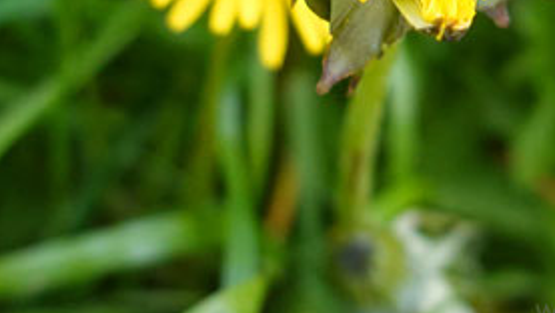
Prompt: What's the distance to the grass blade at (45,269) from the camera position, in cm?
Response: Looks like 19.3 cm.

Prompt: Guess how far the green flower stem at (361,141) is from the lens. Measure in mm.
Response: About 174 mm from the camera.

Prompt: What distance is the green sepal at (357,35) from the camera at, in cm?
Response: 13.7 cm or so.

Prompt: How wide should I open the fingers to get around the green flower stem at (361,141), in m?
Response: About 0.005 m.

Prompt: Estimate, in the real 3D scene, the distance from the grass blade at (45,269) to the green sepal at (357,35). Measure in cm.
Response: It's about 7.7 cm.

